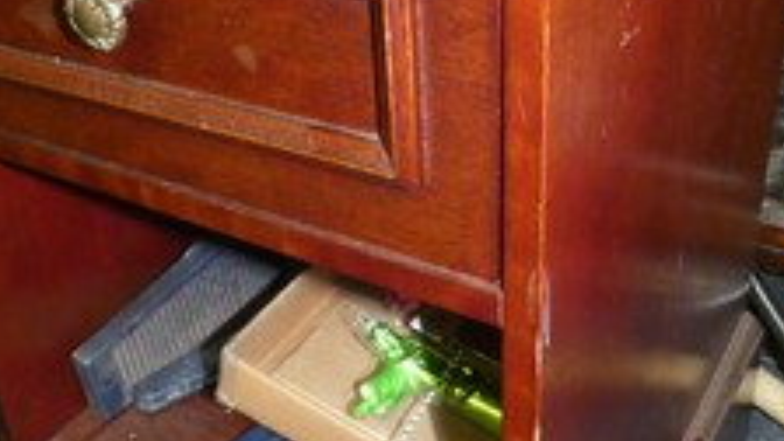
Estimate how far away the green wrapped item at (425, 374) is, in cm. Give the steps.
Endpoints: (353, 390), (502, 407)
Physical size ≈ 11.7 cm
Apparent size = √((502 − 353)² + (407 − 390)²) = 150 px
Focal length ≈ 1000 px
Depth = focal length × physical size / apparent size = 1000 × 11.7 / 150 = 78.0 cm
